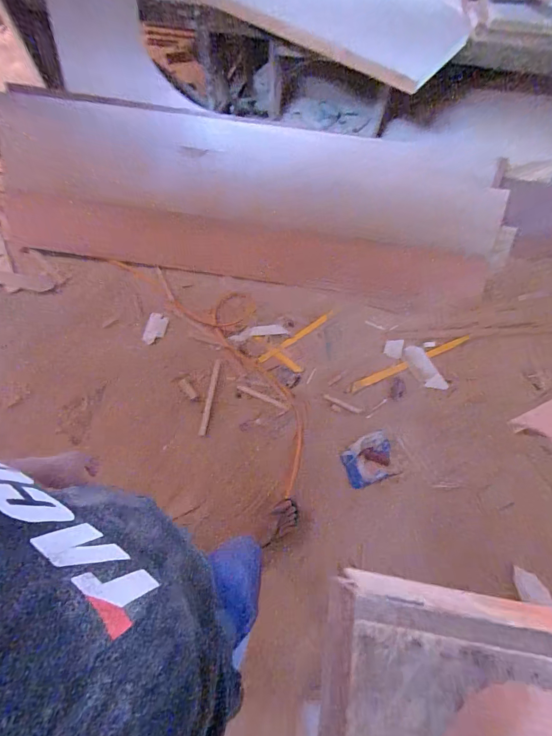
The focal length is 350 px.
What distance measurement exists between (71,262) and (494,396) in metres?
2.251

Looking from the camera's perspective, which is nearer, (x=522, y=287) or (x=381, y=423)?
(x=381, y=423)

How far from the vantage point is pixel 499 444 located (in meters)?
1.536

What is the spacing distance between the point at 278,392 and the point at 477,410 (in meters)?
0.905

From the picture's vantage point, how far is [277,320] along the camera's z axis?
1.741 metres

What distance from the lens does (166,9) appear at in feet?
5.687

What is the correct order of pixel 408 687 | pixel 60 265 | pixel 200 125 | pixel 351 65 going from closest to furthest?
pixel 408 687, pixel 351 65, pixel 200 125, pixel 60 265

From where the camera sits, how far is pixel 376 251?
185.3 centimetres

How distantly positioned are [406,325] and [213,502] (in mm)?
1225

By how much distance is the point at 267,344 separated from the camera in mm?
1685

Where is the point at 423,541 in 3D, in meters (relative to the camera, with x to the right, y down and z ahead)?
(0.555, 0.649, 1.353)

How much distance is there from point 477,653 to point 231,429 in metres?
1.128

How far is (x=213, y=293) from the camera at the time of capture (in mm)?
1789

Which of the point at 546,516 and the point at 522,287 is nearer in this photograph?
the point at 546,516

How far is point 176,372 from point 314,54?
1.509 m

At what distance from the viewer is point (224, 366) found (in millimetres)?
1677

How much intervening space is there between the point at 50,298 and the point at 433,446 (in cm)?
200.3

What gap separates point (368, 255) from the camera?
1.846 m

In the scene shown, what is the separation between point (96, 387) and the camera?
1.625 meters

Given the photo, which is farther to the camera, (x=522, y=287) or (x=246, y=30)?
(x=522, y=287)

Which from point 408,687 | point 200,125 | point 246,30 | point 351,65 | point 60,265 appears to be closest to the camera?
point 408,687

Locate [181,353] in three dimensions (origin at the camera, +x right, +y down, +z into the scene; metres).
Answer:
(-0.459, -0.074, 1.700)

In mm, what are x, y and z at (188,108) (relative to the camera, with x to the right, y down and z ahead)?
(-421, -1258, 1645)
